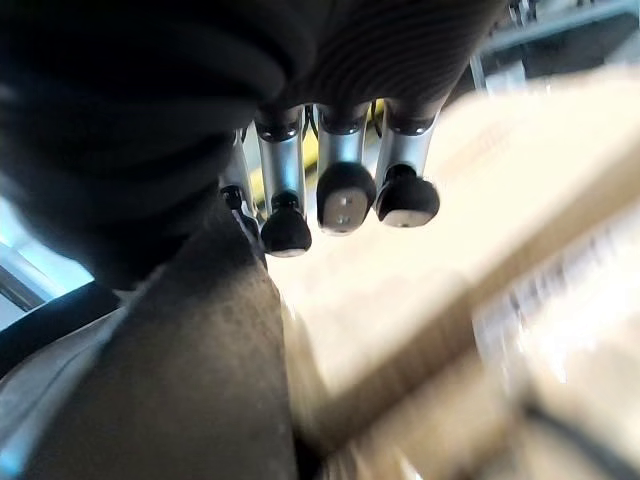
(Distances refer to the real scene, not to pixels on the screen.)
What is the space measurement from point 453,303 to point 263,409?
0.087 meters

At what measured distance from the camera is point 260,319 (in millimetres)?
80

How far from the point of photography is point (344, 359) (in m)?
0.126

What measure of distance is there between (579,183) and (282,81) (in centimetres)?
14.5

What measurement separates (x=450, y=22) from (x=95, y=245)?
8.1cm

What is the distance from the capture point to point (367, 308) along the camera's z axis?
0.140 metres

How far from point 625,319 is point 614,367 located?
17mm

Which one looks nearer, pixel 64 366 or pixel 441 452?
pixel 441 452

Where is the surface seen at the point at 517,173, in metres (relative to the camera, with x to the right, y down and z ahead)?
(0.109, -0.042, 0.158)

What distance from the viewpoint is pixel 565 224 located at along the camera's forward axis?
0.395 feet

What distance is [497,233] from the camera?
0.434 feet

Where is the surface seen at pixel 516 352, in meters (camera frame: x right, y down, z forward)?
(0.068, 0.033, 0.100)

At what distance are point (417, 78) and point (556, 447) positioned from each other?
0.099 metres

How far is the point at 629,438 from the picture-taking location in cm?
6.9

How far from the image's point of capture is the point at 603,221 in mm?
115

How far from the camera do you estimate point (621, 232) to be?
109 mm

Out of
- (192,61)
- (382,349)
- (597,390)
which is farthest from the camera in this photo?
(382,349)

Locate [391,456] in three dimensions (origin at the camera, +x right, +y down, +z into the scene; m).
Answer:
(0.026, 0.066, 0.097)

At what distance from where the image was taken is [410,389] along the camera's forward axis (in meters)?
0.109

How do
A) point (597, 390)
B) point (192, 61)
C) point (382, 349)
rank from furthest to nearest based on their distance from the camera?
point (382, 349)
point (597, 390)
point (192, 61)

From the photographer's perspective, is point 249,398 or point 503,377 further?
point 503,377

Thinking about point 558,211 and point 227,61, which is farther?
point 558,211

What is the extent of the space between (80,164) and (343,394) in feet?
0.356
